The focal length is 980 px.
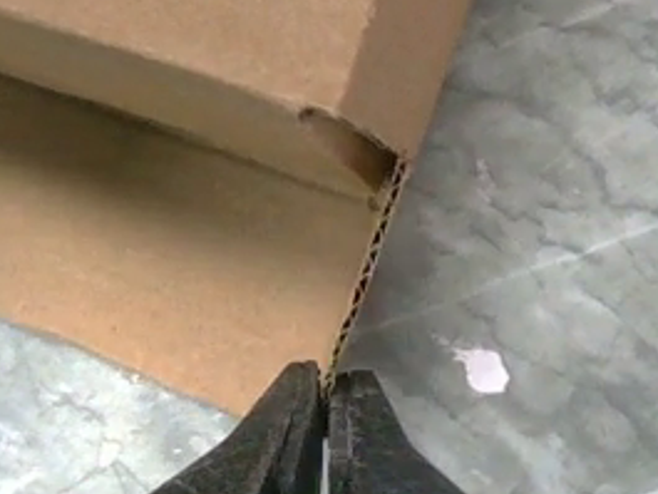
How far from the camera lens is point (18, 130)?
17.1 cm

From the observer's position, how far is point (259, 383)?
0.162 meters

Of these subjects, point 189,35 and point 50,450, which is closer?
point 189,35

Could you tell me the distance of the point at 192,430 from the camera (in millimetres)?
168

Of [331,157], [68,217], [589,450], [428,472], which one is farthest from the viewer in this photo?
[68,217]

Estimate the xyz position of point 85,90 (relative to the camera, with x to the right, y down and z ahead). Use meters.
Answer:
(-0.038, -0.024, 0.154)

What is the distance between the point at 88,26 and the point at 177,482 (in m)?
0.051

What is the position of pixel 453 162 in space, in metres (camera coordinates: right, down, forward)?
(0.020, -0.013, 0.154)

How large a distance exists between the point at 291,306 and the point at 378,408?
0.105 ft

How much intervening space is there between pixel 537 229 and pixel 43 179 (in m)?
0.084

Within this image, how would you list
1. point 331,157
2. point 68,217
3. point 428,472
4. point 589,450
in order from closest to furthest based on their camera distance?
point 428,472 < point 331,157 < point 589,450 < point 68,217

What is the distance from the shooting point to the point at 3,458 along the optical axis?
17.8 cm

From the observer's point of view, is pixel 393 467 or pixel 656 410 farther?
pixel 656 410

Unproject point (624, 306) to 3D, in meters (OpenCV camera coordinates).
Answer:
(0.045, 0.009, 0.148)

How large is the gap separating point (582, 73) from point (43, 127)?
0.090 metres

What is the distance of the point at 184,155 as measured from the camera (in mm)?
163

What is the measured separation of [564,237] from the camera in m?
0.150

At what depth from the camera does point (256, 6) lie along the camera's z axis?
0.107 metres

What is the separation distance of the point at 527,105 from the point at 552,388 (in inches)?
1.74

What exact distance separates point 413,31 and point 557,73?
35 mm

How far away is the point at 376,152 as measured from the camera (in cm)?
13.7

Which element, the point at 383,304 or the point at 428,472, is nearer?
the point at 428,472

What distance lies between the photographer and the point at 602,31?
14.8cm
